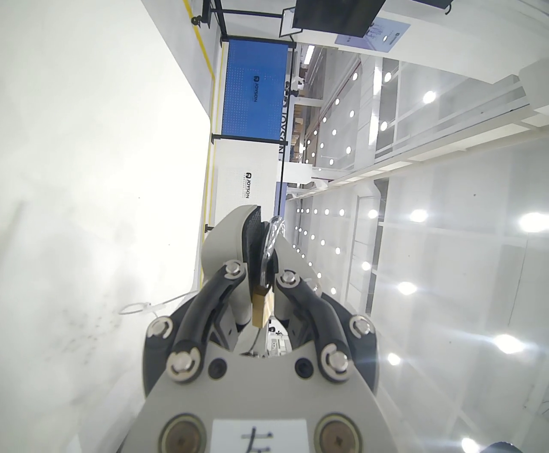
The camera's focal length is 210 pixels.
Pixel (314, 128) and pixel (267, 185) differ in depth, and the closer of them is pixel (267, 185).
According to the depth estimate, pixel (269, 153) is three hundred twenty-seven centimetres from the camera.
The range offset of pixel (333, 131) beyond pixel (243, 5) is four hundred ninety-two centimetres.
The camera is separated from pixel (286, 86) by three hundred eighteen centimetres.
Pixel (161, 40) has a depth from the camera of thirty-three centimetres.
